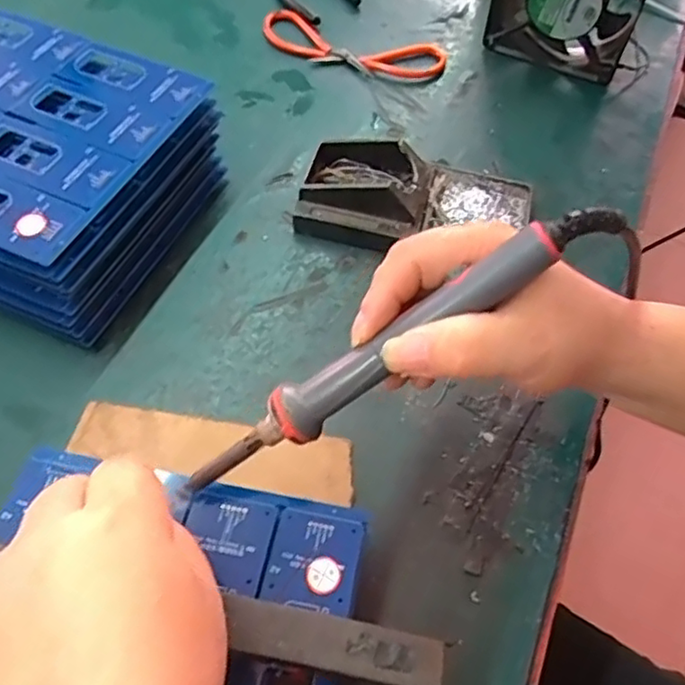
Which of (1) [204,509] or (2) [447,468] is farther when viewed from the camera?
(2) [447,468]

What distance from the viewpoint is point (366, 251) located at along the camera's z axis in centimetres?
43.3

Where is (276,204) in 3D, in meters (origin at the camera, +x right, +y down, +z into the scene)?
(-0.047, -0.100, 0.459)

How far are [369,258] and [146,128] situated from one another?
0.162 metres

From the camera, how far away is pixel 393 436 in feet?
1.212

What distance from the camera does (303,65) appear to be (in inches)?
21.14

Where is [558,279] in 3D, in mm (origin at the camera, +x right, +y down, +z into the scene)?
(89, -26, 254)

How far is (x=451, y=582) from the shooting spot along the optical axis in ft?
1.079

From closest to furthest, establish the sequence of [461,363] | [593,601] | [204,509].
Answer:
[461,363], [204,509], [593,601]

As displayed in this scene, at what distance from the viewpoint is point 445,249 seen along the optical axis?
0.256 meters

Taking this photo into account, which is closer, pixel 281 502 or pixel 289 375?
pixel 281 502

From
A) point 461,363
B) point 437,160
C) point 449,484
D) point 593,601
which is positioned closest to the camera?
point 461,363

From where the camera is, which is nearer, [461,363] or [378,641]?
[461,363]

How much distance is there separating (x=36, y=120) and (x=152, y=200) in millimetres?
82

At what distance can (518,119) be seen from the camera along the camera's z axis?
50.0 centimetres

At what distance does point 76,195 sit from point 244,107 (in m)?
0.197

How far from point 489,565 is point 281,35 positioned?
0.475 meters

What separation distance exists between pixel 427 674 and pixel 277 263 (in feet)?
0.863

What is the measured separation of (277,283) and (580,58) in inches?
13.38

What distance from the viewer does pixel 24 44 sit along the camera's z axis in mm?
425

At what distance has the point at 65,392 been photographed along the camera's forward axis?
1.244ft

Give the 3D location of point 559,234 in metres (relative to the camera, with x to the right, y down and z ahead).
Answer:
(0.084, -0.042, 0.239)

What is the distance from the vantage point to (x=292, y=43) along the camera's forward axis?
0.548m
